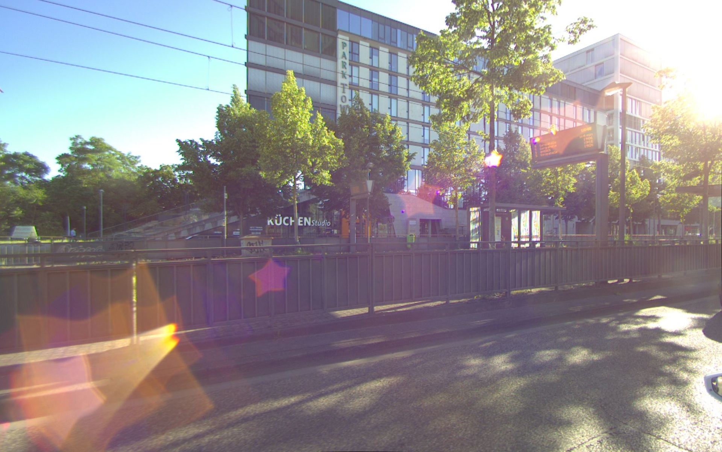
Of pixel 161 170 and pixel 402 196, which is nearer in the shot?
pixel 402 196

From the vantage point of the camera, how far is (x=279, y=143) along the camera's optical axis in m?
15.8

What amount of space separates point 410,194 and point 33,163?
181 ft

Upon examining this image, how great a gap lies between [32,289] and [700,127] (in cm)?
1775

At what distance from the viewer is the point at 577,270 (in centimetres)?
773

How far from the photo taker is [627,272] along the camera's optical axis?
8737 mm

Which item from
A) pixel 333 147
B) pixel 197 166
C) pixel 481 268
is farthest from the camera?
pixel 197 166

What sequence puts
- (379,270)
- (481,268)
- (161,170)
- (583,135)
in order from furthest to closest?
1. (161,170)
2. (583,135)
3. (481,268)
4. (379,270)

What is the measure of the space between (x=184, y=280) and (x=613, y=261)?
28.8 feet

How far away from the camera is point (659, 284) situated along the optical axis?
29.9 ft

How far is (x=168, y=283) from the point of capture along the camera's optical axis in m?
4.01

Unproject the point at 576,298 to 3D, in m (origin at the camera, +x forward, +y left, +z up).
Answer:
(7.04, -4.05, -1.28)

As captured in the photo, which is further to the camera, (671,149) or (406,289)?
(671,149)

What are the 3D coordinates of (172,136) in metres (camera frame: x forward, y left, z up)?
(25.45, 13.12, 6.05)

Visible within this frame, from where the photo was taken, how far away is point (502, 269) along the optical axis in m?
6.58

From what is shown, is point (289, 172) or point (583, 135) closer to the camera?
point (583, 135)

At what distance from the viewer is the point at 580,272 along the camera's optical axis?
7811 mm

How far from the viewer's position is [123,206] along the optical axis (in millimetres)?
56122

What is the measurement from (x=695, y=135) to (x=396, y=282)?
41.0 feet

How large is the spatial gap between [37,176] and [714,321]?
71.7m

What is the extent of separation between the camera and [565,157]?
29.2 ft

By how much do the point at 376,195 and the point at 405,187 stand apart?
19.4 m

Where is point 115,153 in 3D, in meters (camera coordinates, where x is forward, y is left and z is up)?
(62.33, 41.86, 12.18)
